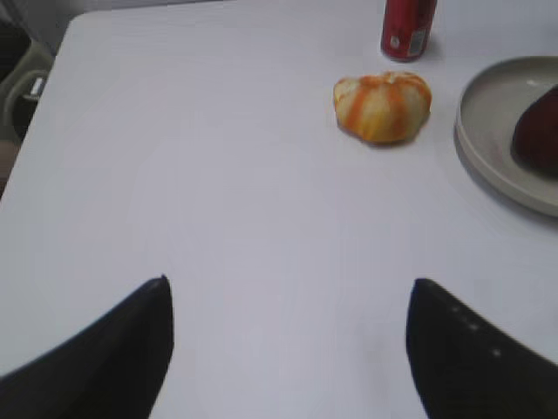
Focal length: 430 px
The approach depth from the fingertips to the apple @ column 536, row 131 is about 0.283 m.
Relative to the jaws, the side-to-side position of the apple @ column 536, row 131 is 0.224 m right.
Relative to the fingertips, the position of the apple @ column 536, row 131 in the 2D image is higher.
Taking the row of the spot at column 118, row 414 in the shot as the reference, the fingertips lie above it.
